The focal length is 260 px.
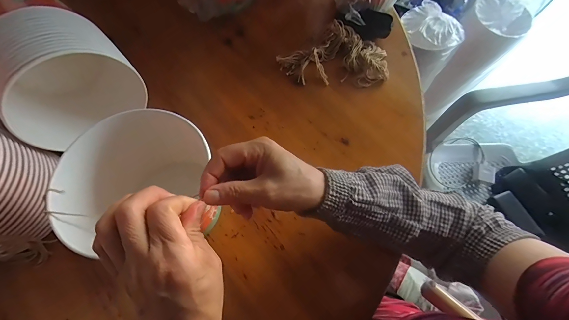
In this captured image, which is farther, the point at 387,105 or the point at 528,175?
the point at 528,175

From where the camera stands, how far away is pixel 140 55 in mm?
506

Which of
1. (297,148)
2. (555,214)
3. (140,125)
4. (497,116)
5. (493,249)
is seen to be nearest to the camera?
(493,249)

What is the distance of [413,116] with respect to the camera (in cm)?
44.9

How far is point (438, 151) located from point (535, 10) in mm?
1571

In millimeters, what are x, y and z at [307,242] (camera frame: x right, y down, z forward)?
(33, 118, 374)

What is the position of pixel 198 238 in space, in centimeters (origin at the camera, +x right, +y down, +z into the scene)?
(-6.9, 6.3, 21.0)

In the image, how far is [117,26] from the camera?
53.4cm

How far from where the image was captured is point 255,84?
1.569 feet

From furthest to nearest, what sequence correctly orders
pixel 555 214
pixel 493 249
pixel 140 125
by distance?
pixel 555 214 > pixel 140 125 > pixel 493 249

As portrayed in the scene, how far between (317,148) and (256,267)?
0.204 meters

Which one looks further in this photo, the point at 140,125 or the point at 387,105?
the point at 387,105

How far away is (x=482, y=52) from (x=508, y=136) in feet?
2.330

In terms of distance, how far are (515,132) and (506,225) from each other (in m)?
1.350

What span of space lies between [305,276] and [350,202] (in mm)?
164

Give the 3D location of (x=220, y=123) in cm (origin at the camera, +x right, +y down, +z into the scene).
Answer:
(-11.1, -6.2, 45.1)

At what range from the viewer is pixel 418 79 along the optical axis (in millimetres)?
480

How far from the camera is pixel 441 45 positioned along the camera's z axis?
0.695 metres

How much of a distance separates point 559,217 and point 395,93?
68.4cm

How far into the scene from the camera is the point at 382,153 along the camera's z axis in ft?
1.384

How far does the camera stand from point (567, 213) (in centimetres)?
73.4

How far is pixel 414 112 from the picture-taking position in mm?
452

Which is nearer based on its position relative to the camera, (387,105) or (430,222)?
(430,222)
